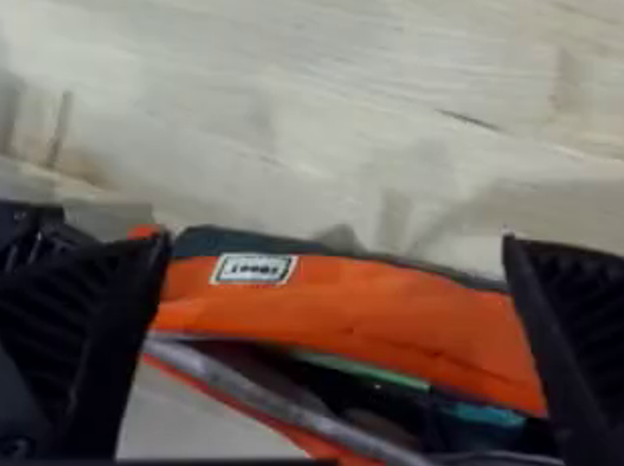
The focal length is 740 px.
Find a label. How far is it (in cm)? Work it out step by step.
Location: (261, 269)
Edge pixels: (215, 268), (293, 268)
Apparent size = 293 − 215 = 78 px
Real size ≈ 3.7 cm
Distance = focal length × real size ÷ apparent size = 740 × 3.7 ÷ 78 = 35.1 cm
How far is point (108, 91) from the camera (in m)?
0.404
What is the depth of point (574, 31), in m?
0.359
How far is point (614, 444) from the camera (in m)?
0.111
